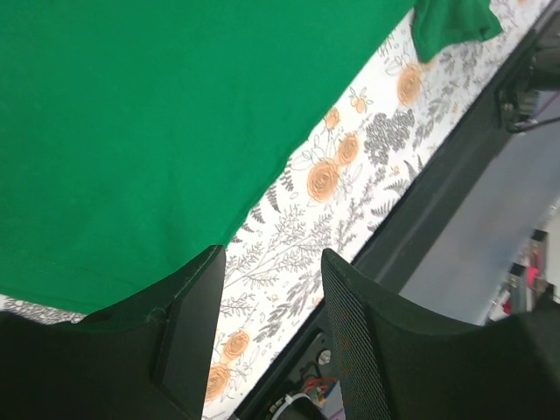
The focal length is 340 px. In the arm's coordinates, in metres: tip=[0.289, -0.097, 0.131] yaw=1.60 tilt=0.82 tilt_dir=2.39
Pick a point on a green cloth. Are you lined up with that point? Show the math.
Green cloth: pixel (444, 22)
Spot straight below the gripper: (171, 194)
Gap right in the image ≈ 0.303 m
Gap up in the image ≈ 0.140 m
Image right, in the arm's axes = (cos(yaw), sin(yaw)) = (cos(1.60), sin(1.60)) = (-0.029, 1.000)
Image up, in the arm's axes = (-sin(yaw), cos(yaw)) = (-1.000, -0.029)
Move = gap right * image right + gap up * image up = 0.303 * (-0.029, 1.000) + 0.140 * (-1.000, -0.029) = (-0.149, 0.299) m
Target = tip + move = (0.289, -0.097) + (-0.149, 0.299) = (0.140, 0.202) m
Distance to move = sqrt((-0.149)^2 + 0.299^2) = 0.334 m
Lined up (within 0.02 m)? 0.334 >= 0.02, so no
